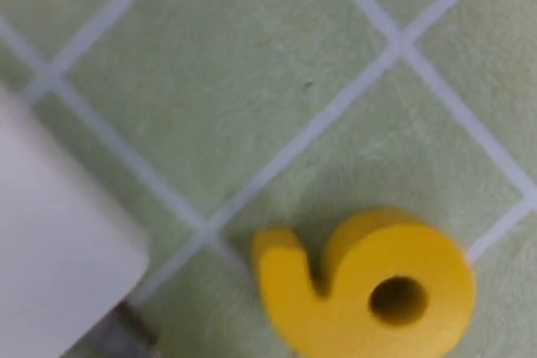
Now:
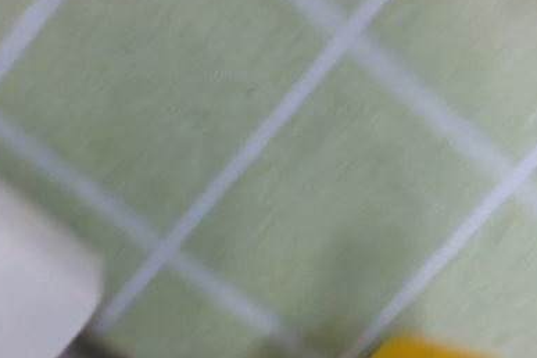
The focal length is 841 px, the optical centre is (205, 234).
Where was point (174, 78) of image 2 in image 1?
[236, 68]
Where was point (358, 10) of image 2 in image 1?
[413, 24]
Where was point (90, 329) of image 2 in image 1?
[129, 301]
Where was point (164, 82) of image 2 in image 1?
[227, 71]
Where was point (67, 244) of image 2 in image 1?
[124, 212]
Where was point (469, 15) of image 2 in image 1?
[512, 41]
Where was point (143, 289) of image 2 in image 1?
[182, 266]
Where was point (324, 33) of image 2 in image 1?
[379, 42]
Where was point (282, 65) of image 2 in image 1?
[337, 68]
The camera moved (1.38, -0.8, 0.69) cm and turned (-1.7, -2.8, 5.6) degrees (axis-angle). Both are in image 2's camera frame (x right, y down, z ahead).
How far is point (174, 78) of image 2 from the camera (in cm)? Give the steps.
Match in image 1: (236, 68)
Lens distortion: small
Without the rotation = (236, 68) rotated by (1.7, 2.8, -5.6) degrees = (260, 37)
Shift in x = 260 - 174 = 86 px
Pixels from centre = 260 - 205 = 55 px
Depth = (focal length · move right - pixels from centre · move ahead) / shift = (841 · 1.38 - 55 · 0.69) / 86 = (1160.58 - 37.95) / 86 = 1122.63 / 86 = 13.1 cm
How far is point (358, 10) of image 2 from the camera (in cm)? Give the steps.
Match in image 1: (413, 24)
Lens distortion: small
Without the rotation = (413, 24) rotated by (1.7, 2.8, -5.6) degrees = (436, -27)
Shift in x = 436 - 358 = 78 px
Pixels from centre = 436 - 205 = 231 px
Depth = (focal length · move right - pixels from centre · move ahead) / shift = (841 · 1.38 - 231 · 0.69) / 78 = (1160.58 - 159.39) / 78 = 1001.19 / 78 = 12.8 cm
